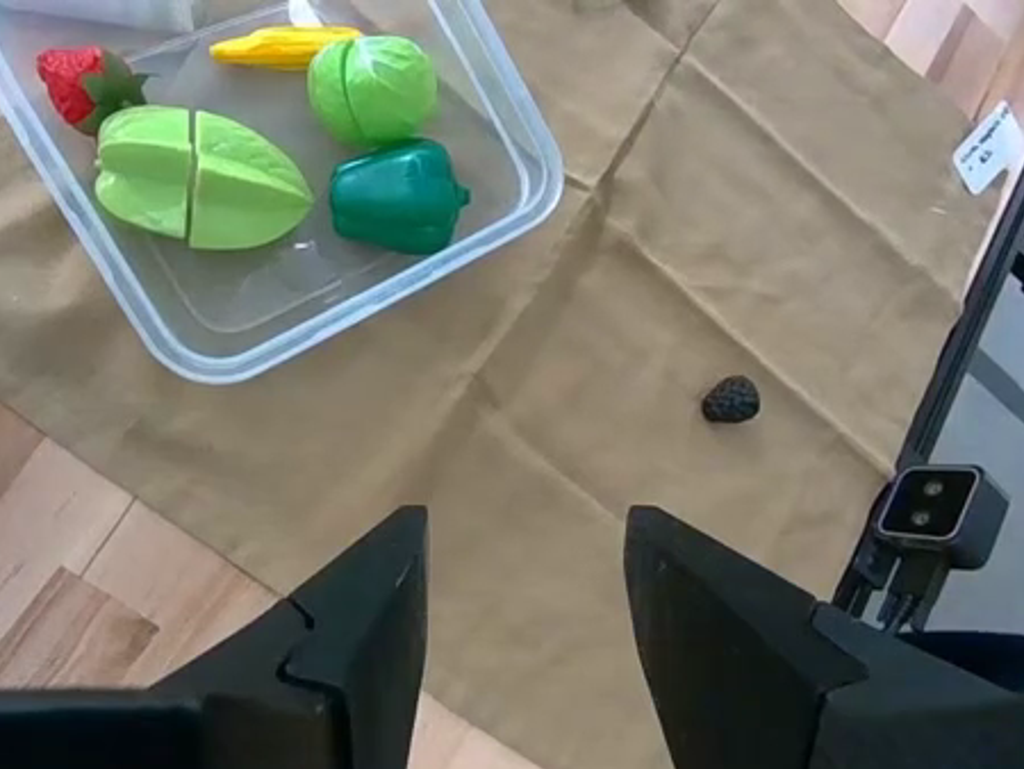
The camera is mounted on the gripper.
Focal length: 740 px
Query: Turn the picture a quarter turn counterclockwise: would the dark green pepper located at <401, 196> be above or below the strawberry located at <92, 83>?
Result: Above
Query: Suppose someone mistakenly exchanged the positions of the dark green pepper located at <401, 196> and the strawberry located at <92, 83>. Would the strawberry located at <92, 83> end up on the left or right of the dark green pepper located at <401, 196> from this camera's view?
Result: Right
